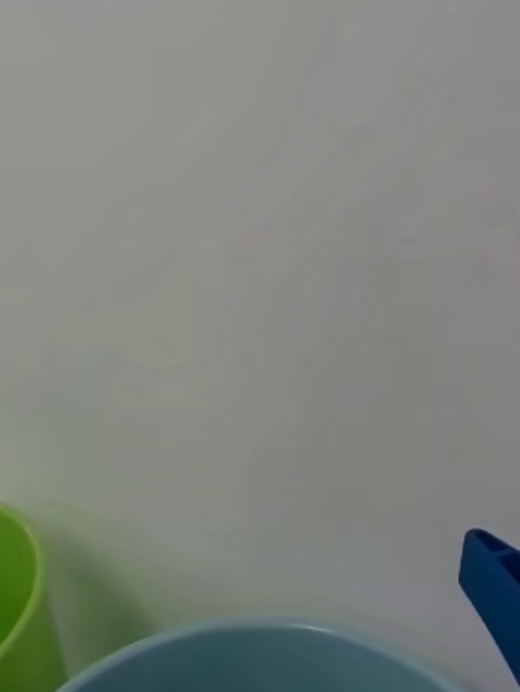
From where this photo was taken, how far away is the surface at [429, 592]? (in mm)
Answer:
250 millimetres.
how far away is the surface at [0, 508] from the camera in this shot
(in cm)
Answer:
34.1 centimetres.
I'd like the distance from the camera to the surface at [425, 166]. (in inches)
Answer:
7.8 inches.
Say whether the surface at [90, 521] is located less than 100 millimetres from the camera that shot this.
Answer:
No.
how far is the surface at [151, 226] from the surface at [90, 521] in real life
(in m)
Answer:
0.159 metres.
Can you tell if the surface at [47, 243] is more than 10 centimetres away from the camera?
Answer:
Yes.
